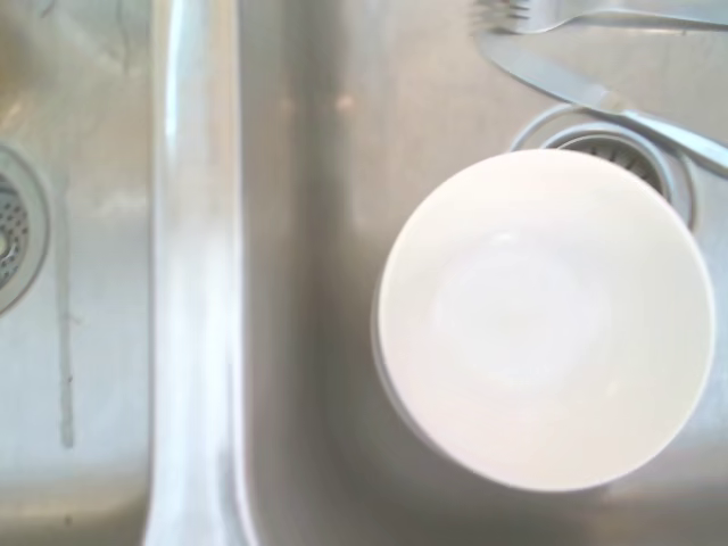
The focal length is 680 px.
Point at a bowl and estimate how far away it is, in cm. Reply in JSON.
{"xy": [544, 315], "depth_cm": 34.8}
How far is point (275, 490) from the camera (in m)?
0.243
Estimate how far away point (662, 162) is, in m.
0.434
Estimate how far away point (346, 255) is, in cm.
42.6
